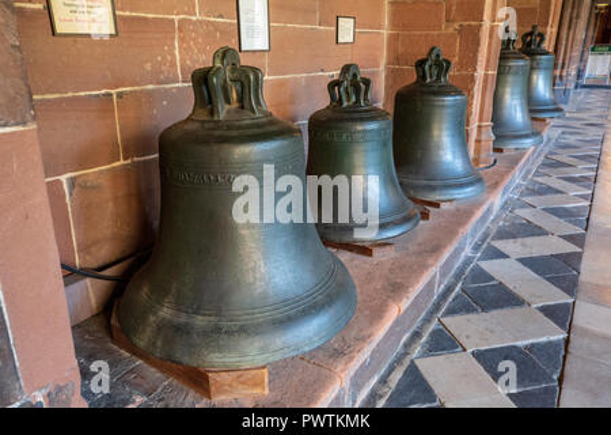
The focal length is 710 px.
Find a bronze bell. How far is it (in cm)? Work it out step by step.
Location: (224, 254)
Endpoints: (224, 48), (238, 366)
Span in pixels = √((238 − 224)² + (366 − 48)²) = 318 px
True span ≈ 95.0 cm
Depth = focal length × true span ÷ span in pixels = 710 × 95.0 ÷ 318 = 212.1 cm
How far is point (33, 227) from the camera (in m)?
1.71
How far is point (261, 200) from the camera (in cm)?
207.6
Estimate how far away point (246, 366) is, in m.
2.08
